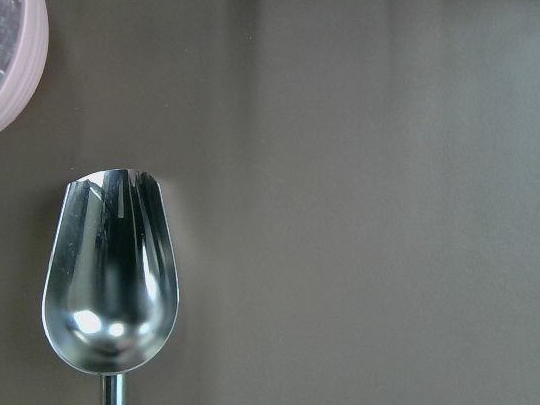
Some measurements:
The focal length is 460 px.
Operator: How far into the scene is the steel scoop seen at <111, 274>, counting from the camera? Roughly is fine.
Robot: 13 inches, roughly.
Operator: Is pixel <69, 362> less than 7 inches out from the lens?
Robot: no
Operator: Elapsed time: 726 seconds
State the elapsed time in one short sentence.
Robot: The elapsed time is 726 seconds.
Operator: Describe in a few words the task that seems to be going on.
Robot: Possibly getting ready to scoop something
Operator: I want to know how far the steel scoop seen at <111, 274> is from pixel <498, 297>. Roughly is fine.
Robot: Approximately 11 inches.
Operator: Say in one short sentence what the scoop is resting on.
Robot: The scoop is lying on a plain grey-brown surface.
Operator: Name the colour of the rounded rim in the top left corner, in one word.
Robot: Pink
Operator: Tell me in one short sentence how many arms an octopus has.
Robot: An octopus has eight arms.
